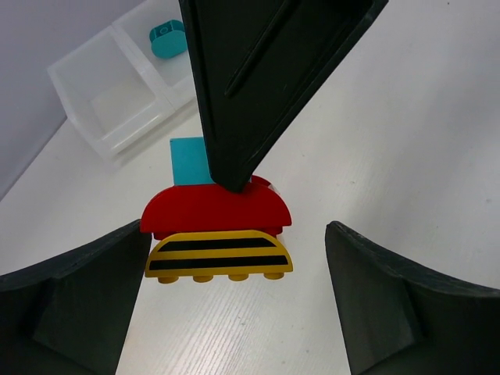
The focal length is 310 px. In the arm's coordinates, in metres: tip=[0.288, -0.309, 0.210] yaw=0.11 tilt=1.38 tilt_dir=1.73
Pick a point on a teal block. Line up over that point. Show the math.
Teal block: at (188, 151)
Spot straight below the gripper: (235, 227)
Error right in the image ≈ -0.007 m
Error up in the image ≈ 0.016 m
Image right, in the arm's axes = (cos(yaw), sin(yaw)) = (cos(0.11), sin(0.11)) = (0.994, 0.110)
Image up, in the arm's axes = (-sin(yaw), cos(yaw)) = (-0.110, 0.994)
Move = error right * image right + error up * image up = -0.007 * (0.994, 0.110) + 0.016 * (-0.110, 0.994) = (-0.009, 0.015) m
Goal = tip + move = (0.288, -0.309) + (-0.009, 0.015) = (0.279, -0.294) m
Length of the move = sqrt((-0.009)^2 + 0.015^2) = 0.017 m
Lined up before moving (within 0.02 m)? 0.017 < 0.02, so yes
